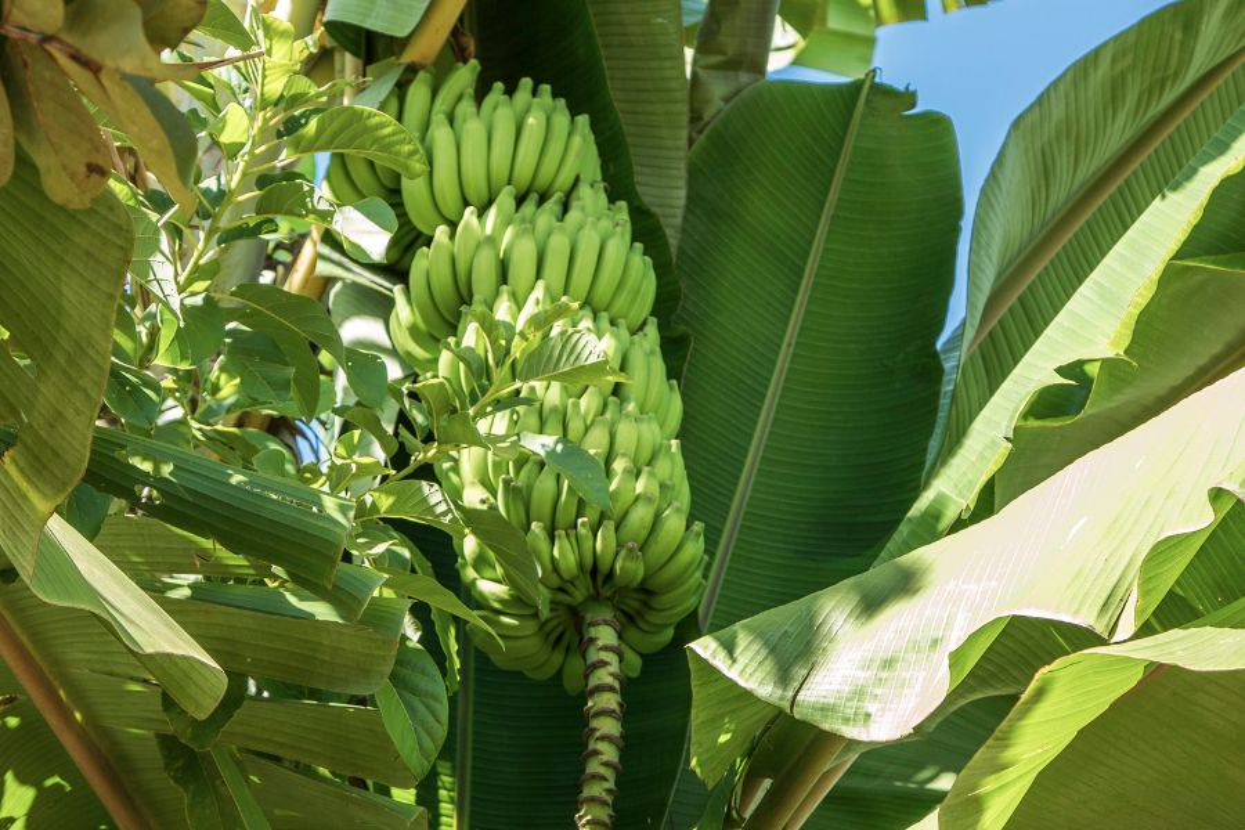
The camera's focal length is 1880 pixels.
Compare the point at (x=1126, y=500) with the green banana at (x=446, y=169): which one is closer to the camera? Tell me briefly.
the point at (x=1126, y=500)

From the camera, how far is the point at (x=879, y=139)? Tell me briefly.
Looks like 2.80 m.

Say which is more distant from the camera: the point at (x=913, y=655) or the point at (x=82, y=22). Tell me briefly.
The point at (x=913, y=655) sits farther back.

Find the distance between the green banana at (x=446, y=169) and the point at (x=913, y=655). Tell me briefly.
Best guess: 1.00 m.

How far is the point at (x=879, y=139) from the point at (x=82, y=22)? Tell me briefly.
Estimated: 1.70 m.

